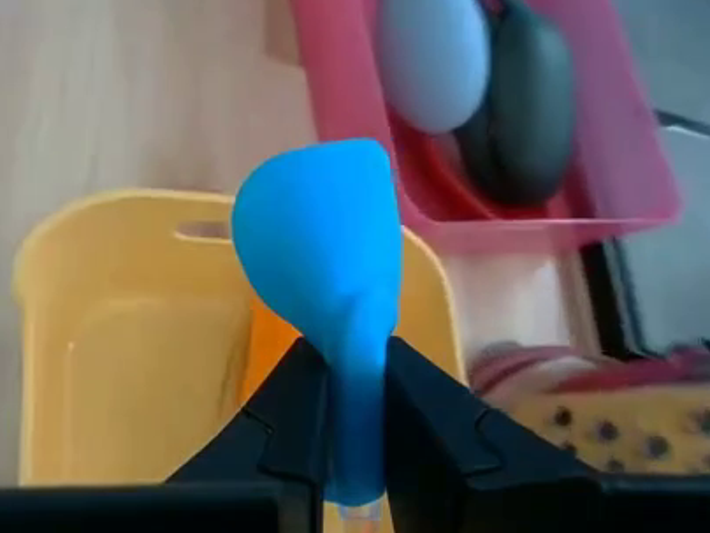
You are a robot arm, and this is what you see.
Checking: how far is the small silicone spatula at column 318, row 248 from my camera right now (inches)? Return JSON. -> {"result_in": 3.7}
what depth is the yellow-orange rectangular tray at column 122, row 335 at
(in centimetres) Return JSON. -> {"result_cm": 22.7}
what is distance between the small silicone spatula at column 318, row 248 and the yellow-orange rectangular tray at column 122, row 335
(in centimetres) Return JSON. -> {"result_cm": 16.4}
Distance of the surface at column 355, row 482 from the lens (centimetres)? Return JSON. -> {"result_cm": 9.0}
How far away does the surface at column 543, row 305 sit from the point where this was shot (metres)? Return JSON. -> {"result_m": 0.347}
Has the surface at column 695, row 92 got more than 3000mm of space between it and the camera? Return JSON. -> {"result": false}
